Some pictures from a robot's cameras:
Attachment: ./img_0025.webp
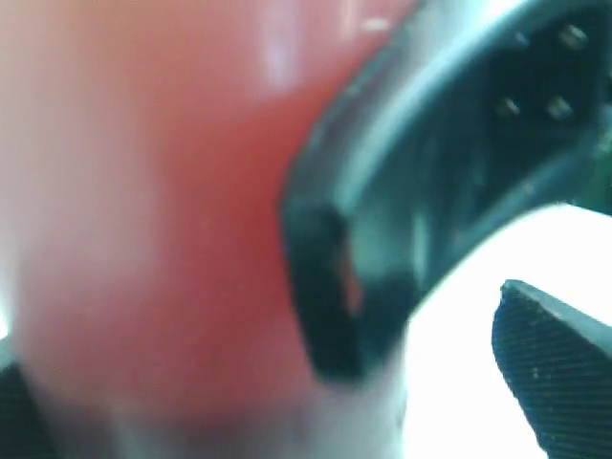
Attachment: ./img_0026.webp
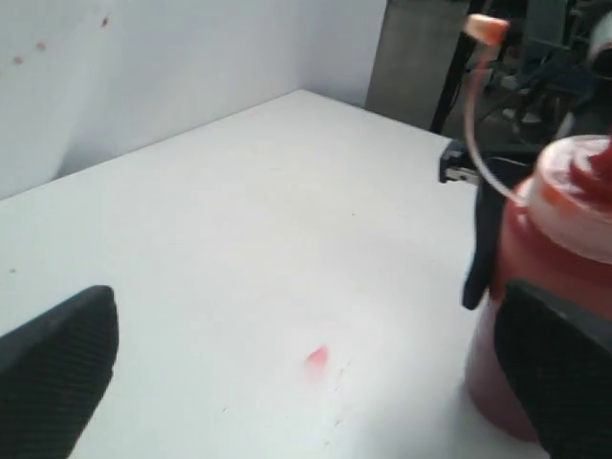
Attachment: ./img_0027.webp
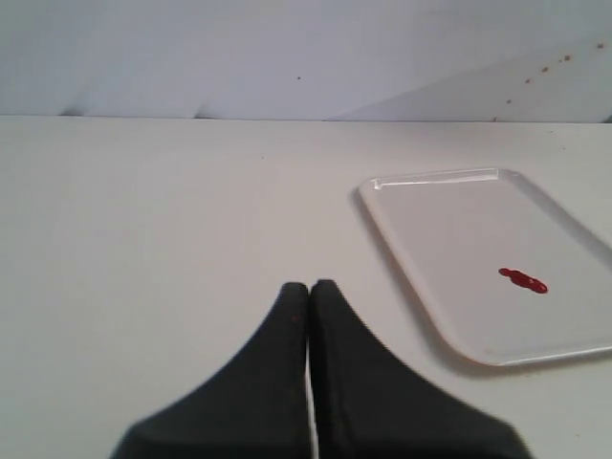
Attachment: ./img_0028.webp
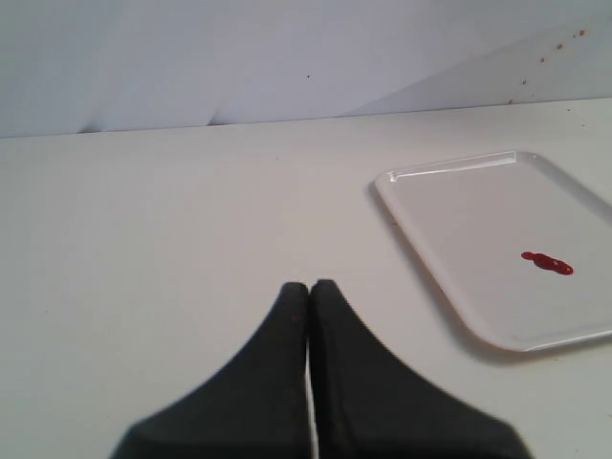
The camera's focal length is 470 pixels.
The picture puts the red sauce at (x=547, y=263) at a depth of 0.376m.
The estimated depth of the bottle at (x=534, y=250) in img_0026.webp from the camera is 0.200m.
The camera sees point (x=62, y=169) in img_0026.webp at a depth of 0.449m.
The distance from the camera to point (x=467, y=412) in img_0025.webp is 0.308m.
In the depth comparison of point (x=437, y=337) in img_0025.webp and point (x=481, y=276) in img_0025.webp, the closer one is point (x=437, y=337) in img_0025.webp.
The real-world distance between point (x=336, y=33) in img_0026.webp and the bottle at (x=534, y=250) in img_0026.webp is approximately 0.611m.
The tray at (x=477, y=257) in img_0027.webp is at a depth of 0.407m.
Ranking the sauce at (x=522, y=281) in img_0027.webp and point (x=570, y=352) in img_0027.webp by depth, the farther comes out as the sauce at (x=522, y=281) in img_0027.webp.
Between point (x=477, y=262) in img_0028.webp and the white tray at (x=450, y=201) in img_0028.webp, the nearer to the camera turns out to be point (x=477, y=262) in img_0028.webp.
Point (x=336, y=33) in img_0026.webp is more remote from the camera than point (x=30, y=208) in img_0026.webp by 0.342m.
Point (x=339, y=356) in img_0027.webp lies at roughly 0.081m from the camera.
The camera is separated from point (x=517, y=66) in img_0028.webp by 0.623m.
